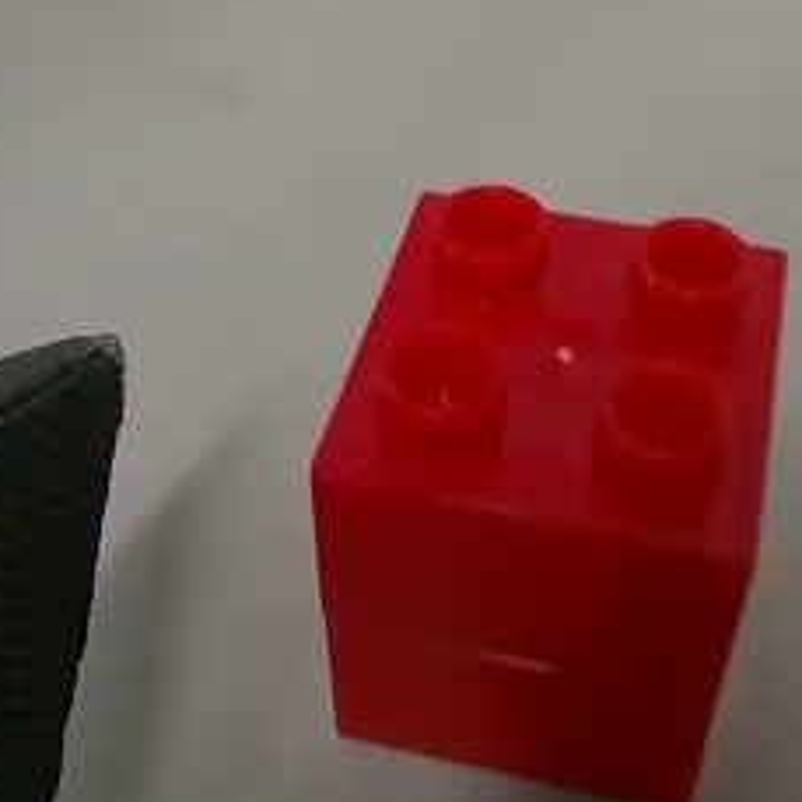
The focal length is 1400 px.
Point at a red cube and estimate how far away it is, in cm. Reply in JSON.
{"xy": [558, 492], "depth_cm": 9.6}
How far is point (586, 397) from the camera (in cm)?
10.3
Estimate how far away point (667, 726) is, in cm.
10.8
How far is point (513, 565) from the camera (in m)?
0.10
